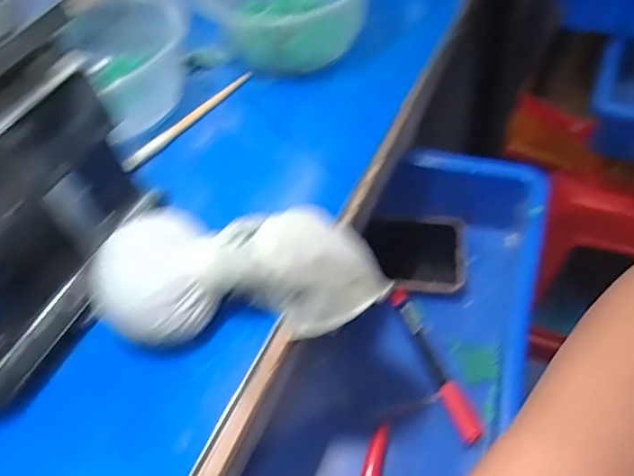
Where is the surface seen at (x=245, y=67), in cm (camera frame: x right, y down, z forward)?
(-5.5, -13.2, 40.6)

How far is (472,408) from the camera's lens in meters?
0.363

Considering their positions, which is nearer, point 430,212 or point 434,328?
point 434,328

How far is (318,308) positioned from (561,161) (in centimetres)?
52.3

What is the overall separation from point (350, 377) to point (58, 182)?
243 millimetres

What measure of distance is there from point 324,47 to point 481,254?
21.4cm

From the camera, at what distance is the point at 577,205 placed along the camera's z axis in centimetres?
65.0

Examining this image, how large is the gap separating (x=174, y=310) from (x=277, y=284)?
5.2 centimetres

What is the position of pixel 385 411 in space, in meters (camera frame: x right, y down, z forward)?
(0.051, 0.128, 0.382)

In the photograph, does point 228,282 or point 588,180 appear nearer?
point 228,282

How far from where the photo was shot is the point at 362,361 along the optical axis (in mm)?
400

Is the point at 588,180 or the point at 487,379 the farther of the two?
the point at 588,180

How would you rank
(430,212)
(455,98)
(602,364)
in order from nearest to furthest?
1. (602,364)
2. (430,212)
3. (455,98)

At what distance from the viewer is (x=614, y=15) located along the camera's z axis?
550mm

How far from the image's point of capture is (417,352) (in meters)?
0.397

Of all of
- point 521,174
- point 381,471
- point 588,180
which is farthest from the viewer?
point 588,180

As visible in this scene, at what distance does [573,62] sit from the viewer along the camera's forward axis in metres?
0.674

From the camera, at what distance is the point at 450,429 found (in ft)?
1.185

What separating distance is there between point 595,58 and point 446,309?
0.426 metres

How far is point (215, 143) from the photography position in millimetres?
362

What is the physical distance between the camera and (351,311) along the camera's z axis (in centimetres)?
26.6

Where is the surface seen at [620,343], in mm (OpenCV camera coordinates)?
(147, 51, 245)

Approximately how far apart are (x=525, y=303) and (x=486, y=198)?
9.7cm
